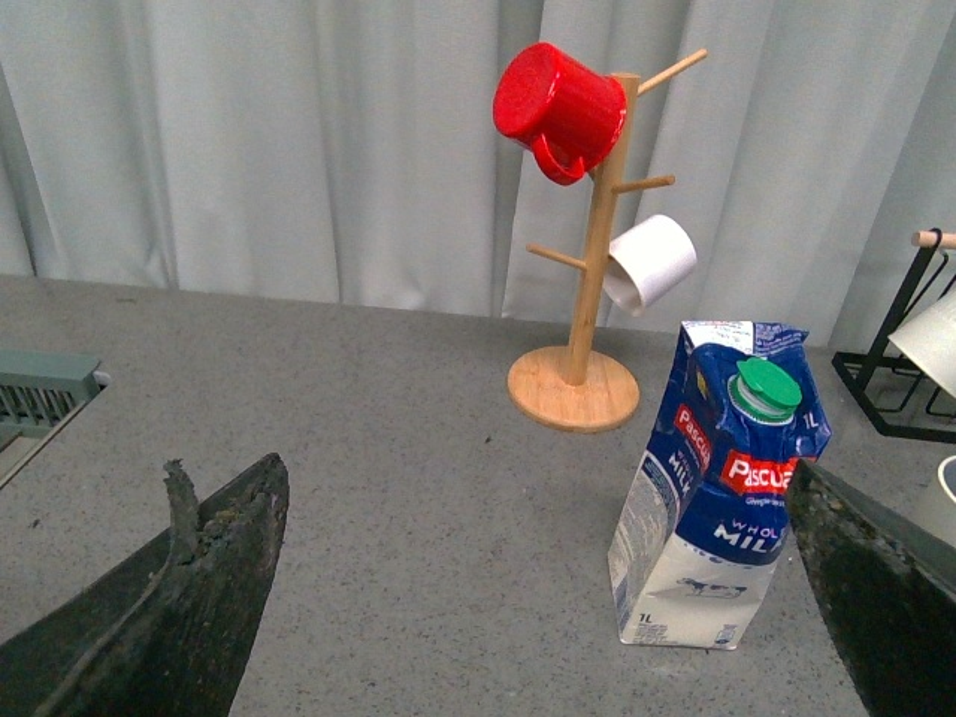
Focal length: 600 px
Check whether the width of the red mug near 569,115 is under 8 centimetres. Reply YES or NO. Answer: NO
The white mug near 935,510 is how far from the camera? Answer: 37.7 centimetres
